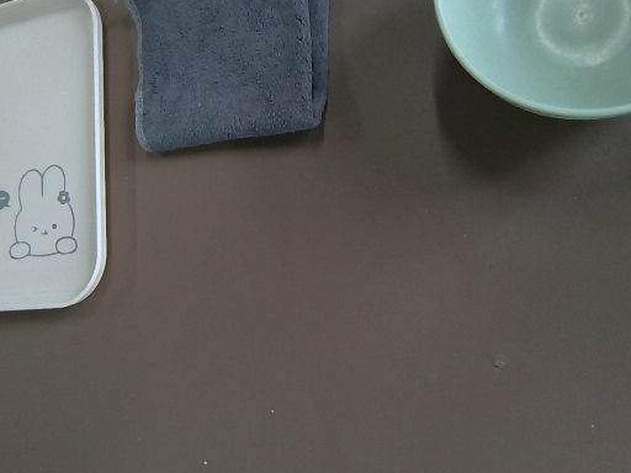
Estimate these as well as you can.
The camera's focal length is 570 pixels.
1. Check: the point at (418, 318) nearer than 60 cm to camera?
Yes
2. Say the depth of the point at (382, 232). I need it in cm. Round it. Just the number.
32
3. Where along the depth axis is the point at (213, 104), counting from the camera, in cm? Round it. Just the number.
35
4. Which is farther out, the point at (40, 447) or the point at (464, 229)?
point at (40, 447)
